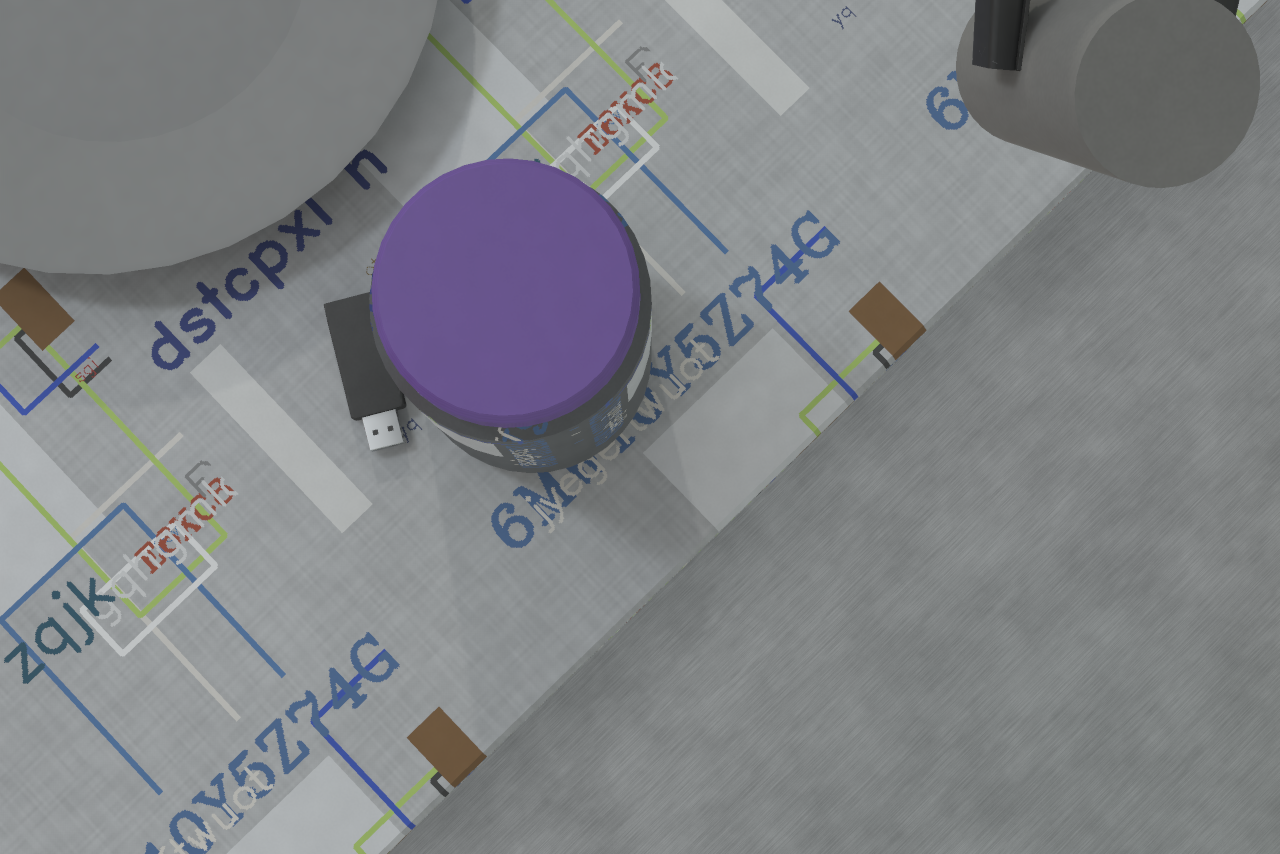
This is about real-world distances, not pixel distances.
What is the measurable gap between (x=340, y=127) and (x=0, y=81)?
0.409 ft

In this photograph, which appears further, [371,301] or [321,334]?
[321,334]

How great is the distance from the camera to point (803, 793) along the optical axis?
1583mm

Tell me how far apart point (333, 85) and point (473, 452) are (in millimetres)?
142

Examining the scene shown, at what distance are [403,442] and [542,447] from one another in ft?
0.324

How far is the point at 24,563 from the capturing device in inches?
26.10

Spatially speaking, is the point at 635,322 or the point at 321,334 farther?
the point at 321,334

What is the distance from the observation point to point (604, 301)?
1.755ft

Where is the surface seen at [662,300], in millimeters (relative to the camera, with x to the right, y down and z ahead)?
(8, -44, 671)

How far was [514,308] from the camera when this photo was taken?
53.5 cm

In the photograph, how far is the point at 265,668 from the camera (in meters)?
0.659

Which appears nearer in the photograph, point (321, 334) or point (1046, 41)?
point (1046, 41)

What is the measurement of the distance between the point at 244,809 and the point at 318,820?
0.083 feet

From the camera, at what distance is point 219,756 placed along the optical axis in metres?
0.656

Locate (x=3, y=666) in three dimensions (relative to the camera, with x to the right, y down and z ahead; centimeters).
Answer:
(-21.7, 8.2, 65.9)

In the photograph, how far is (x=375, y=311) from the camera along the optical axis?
21.11 inches

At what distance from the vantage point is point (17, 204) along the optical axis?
66.1 centimetres
